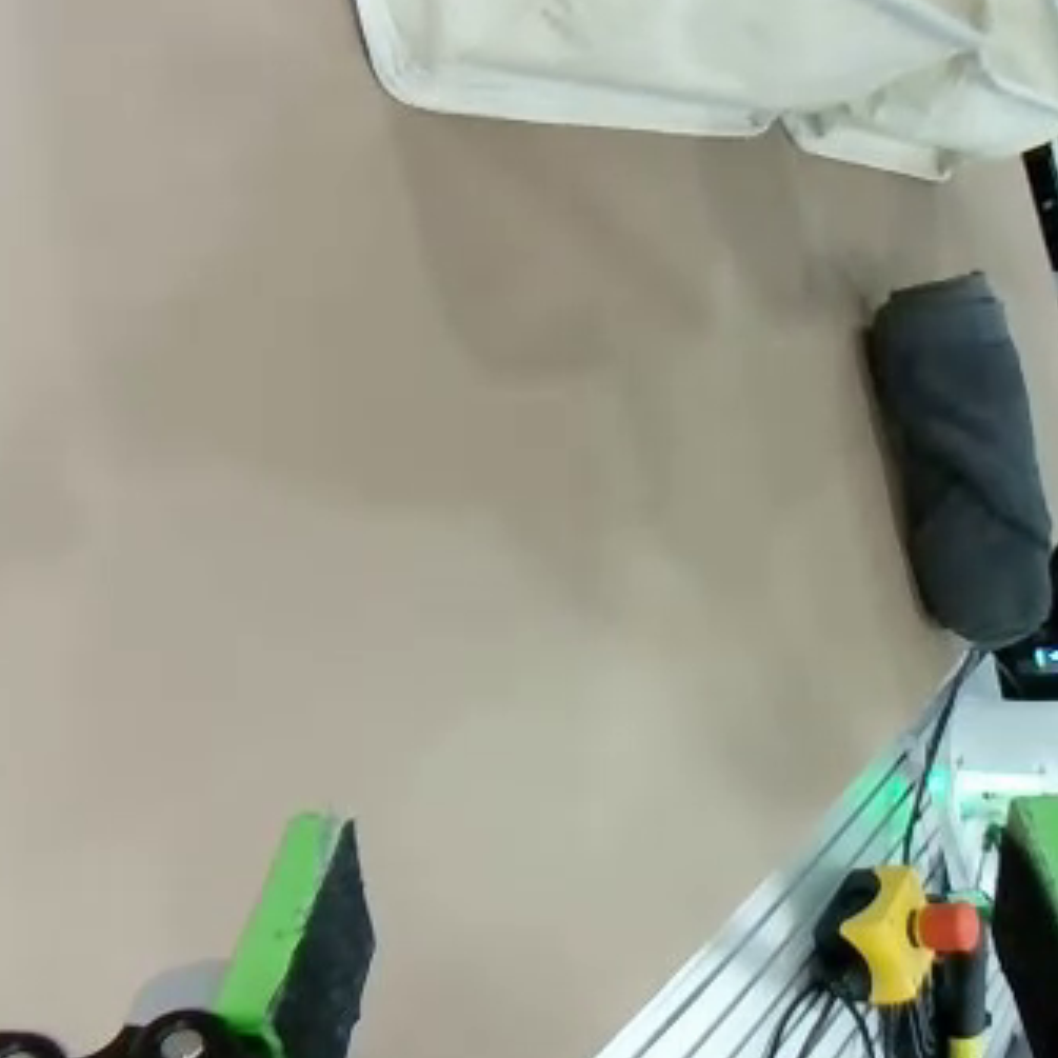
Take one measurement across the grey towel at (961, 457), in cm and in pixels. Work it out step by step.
Physical size ≈ 21.1 cm
Endpoints: (922, 281), (1004, 645)
Size in pixels = √((1004 - 922)² + (645 - 281)²) = 373 px
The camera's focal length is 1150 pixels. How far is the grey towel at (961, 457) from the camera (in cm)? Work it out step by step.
Depth = focal length × physical size / size in pixels = 1150 × 21.1 / 373 = 65.1 cm
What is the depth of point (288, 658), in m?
0.284
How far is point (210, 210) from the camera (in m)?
0.282
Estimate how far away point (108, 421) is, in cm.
24.9
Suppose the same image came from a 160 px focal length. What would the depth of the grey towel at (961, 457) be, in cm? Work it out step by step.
Depth = focal length × physical size / size in pixels = 160 × 21.1 / 373 = 9.1 cm
